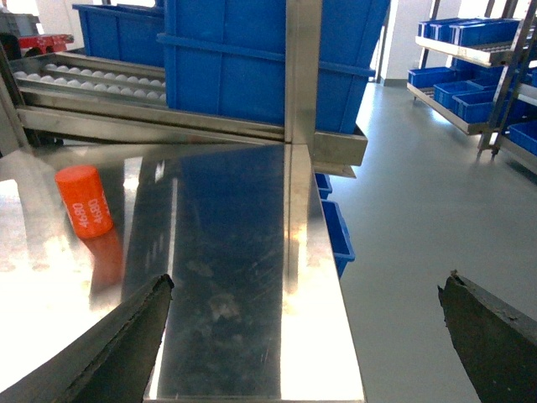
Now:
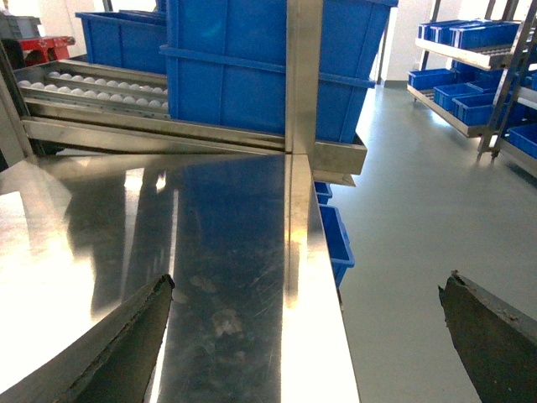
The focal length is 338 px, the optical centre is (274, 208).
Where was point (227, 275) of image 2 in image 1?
[225, 260]
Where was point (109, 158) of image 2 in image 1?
[106, 148]
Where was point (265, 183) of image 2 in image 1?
[264, 172]
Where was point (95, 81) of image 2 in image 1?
[92, 74]
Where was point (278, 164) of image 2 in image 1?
[278, 153]
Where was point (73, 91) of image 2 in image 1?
[70, 83]
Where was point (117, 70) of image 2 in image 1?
[114, 63]
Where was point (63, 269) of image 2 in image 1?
[56, 254]
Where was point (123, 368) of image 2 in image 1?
on the gripper
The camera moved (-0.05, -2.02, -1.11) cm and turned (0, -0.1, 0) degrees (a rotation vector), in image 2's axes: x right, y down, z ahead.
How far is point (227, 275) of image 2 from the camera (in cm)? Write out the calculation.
In image 1: (225, 260)
Lens distortion: small
Corrected for the turn = (225, 260) rotated by (0, 0.1, 0) degrees = (226, 260)
Disparity in y = 260 − 275 = -15 px
Pixels from centre = 260 − 208 = 52 px
Depth = (focal length × move down − pixels from centre × move ahead) / disparity = (338 × (-2.02) − 52 × (-1.11)) / (-15) = (-682.76 − (-57.72)) / (-15) = -625.04 / (-15) = 41.7 cm
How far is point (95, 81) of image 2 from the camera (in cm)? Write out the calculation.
In image 1: (92, 74)
Lens distortion: small
Corrected for the turn = (92, 74) rotated by (0, 0.1, 0) degrees = (93, 74)
Disparity in y = 74 − 81 = -7 px, too small to triangulate
Depth by eye ≈ 107.7 cm
